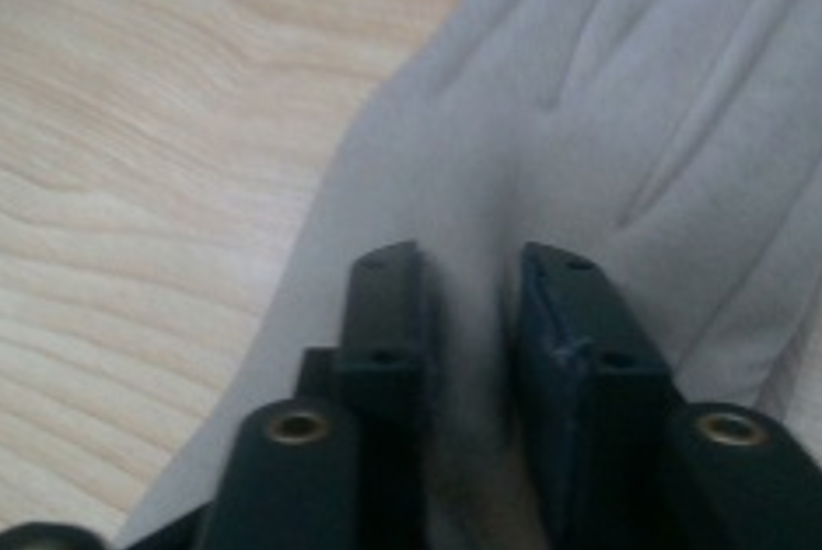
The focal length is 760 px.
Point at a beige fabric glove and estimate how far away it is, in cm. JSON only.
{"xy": [645, 110], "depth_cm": 10.1}
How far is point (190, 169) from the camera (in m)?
0.174
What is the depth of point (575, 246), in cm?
9.9
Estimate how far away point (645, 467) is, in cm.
7.2
